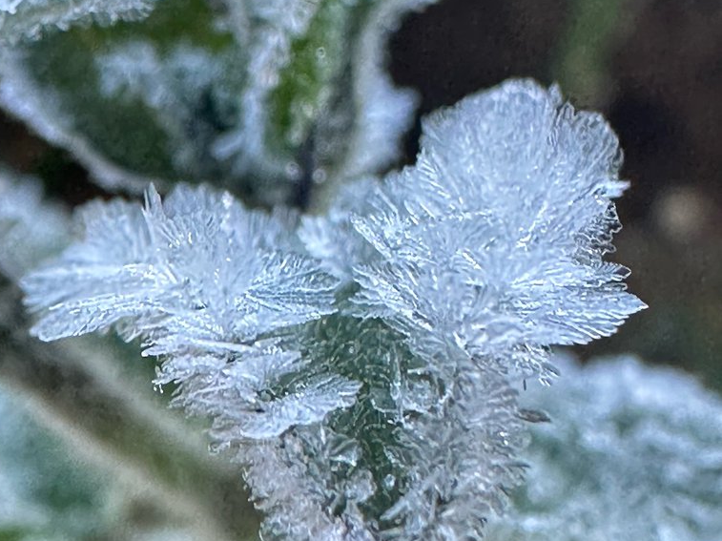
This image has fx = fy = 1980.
the green leaf at pixel (120, 101) camera range - 0.093 metres.
real distance the green leaf at pixel (120, 101) to the plant stem at pixel (129, 436) - 0.017 metres.
depth to the plant stem at pixel (129, 436) - 0.098 metres.
